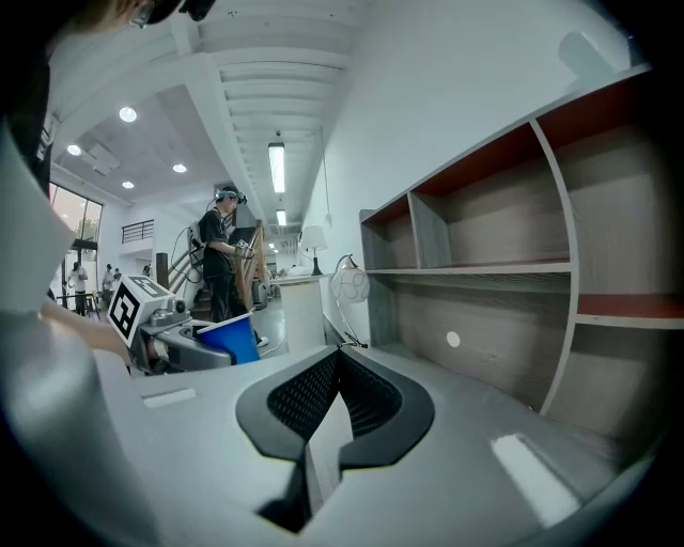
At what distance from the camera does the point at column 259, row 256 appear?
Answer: 354 cm
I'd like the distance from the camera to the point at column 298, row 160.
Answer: 222 cm
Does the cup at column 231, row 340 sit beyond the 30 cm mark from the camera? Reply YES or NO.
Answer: NO
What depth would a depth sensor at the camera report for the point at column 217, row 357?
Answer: 13 cm
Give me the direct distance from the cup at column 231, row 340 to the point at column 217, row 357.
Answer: 3 cm
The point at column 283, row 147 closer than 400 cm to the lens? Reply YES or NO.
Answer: YES
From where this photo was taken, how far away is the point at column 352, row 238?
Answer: 113 cm
